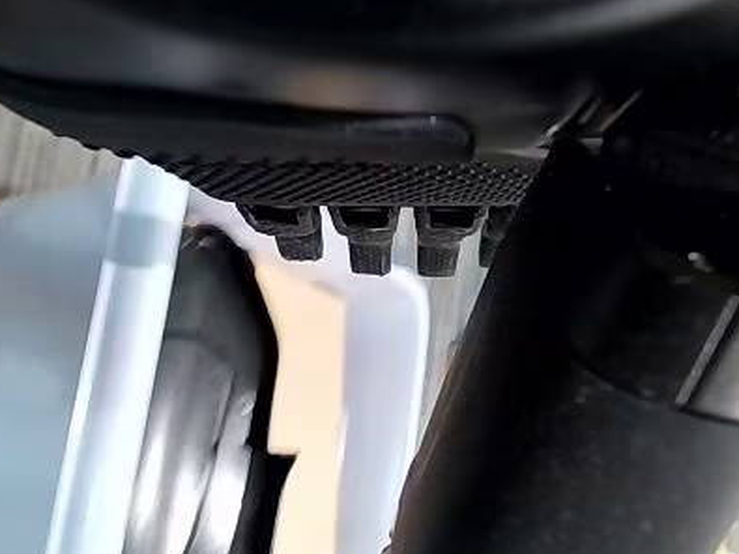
Using depth, how far is point [163, 109] from point [219, 182]?
[A] 5 centimeters
[B] 9 centimeters
[C] 17 centimeters
[D] 3 centimeters
Answer: [D] 3 centimeters
Work out how far point [163, 109] is from the camera's viewpoint.
[A] 7 centimeters
[B] 14 centimeters
Answer: [A] 7 centimeters
How much distance separates the camera from point [219, 182]?
[A] 14 centimeters
[B] 10 centimeters
Answer: [B] 10 centimeters
Checking: how far is point [231, 6] from my camera right now?
[A] 19 centimeters
[B] 13 centimeters
[C] 6 centimeters
[D] 8 centimeters
Answer: [C] 6 centimeters
Give me the depth of point [255, 425].
[A] 89 centimeters
[B] 43 centimeters
[C] 184 centimeters
[D] 21 centimeters
Answer: [B] 43 centimeters
Which one is closer up, point [659, 495] or point [240, 270]?
[A] point [240, 270]
[B] point [659, 495]
Answer: [B] point [659, 495]
From the camera, how far is point [92, 113]?
[A] 15 centimeters
[B] 1 centimeter
[C] 3 centimeters
[D] 7 centimeters
Answer: [D] 7 centimeters
